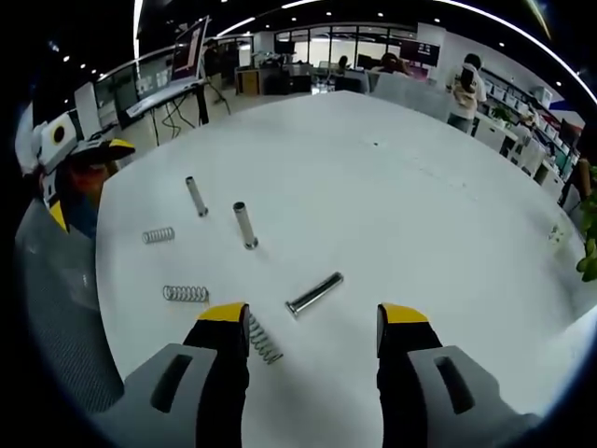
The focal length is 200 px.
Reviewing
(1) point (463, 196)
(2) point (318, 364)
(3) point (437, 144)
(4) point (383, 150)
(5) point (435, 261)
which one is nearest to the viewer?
(2) point (318, 364)

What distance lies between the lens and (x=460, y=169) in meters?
0.373

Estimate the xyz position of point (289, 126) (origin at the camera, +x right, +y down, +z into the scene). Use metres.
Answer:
(-0.045, -0.253, 0.485)

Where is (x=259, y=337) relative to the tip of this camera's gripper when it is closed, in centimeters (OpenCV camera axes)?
(-4.4, 3.9, 2.1)

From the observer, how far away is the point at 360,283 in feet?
0.607

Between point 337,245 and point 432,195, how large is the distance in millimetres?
206

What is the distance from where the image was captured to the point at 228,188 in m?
0.295

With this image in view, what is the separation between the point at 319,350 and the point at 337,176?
0.255 meters

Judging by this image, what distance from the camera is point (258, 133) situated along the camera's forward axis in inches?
18.02

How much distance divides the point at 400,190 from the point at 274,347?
282 millimetres

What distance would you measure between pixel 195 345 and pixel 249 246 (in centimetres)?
15.7

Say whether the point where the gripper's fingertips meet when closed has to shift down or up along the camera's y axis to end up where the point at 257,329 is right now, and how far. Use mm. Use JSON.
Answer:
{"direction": "down", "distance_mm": 34}

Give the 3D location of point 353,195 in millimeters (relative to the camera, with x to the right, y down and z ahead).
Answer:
(68, -37, 281)

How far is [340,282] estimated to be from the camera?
18.5cm

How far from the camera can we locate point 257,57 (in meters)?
3.450

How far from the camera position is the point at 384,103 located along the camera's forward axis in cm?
82.4

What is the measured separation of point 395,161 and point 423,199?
11.9 cm

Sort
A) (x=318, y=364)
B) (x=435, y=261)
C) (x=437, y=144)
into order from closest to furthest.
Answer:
1. (x=318, y=364)
2. (x=435, y=261)
3. (x=437, y=144)

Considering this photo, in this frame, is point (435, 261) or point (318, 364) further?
point (435, 261)

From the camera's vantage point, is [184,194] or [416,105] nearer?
[184,194]

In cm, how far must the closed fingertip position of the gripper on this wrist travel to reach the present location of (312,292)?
5.1

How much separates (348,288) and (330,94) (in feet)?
3.189

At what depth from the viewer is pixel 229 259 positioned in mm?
204

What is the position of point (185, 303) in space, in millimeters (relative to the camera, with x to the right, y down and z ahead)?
(-124, 85, 162)

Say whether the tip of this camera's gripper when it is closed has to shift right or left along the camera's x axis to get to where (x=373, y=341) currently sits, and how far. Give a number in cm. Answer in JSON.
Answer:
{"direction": "right", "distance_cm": 5.5}

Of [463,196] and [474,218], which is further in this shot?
[463,196]

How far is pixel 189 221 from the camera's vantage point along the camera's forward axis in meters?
0.243
